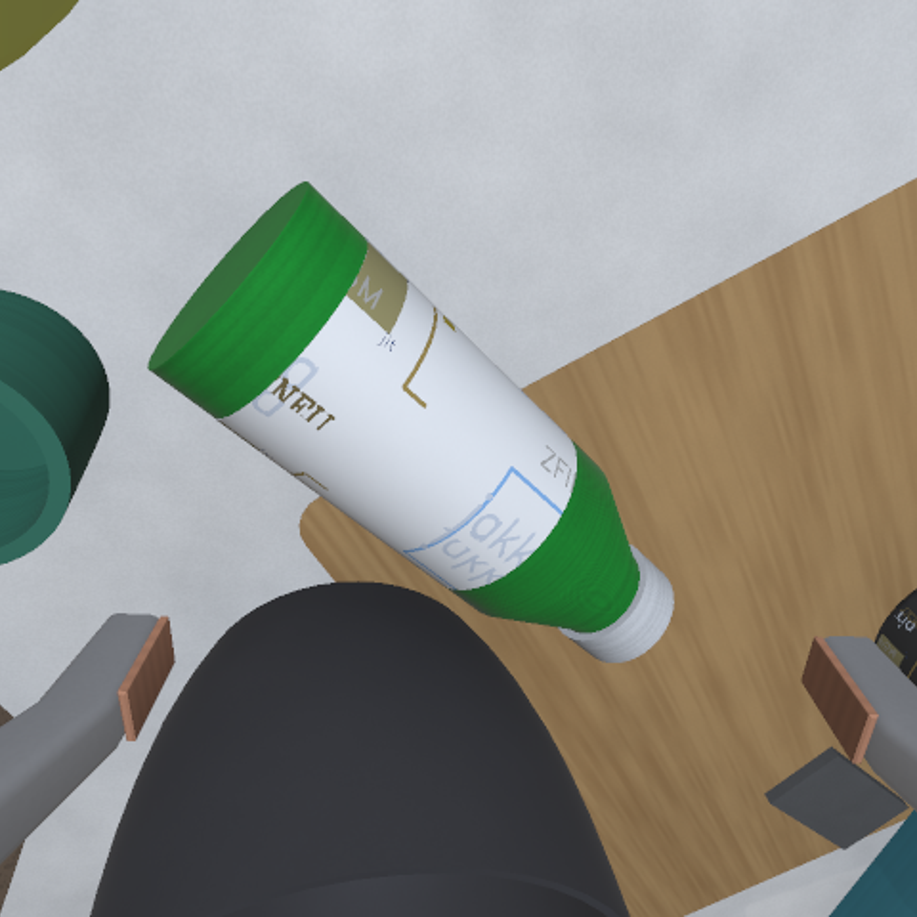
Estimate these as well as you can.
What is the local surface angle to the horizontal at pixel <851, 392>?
roughly 0°
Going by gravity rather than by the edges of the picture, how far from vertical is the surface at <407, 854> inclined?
roughly 0°
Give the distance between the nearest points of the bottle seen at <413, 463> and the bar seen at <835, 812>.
roughly 150 millimetres
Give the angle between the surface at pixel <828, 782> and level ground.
roughly 0°
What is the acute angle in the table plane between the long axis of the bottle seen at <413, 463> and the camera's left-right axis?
roughly 47°
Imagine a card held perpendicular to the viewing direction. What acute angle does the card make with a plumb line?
roughly 58°
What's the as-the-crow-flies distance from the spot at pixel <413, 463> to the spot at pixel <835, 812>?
roughly 278 millimetres
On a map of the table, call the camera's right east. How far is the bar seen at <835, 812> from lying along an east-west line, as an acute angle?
roughly 44°
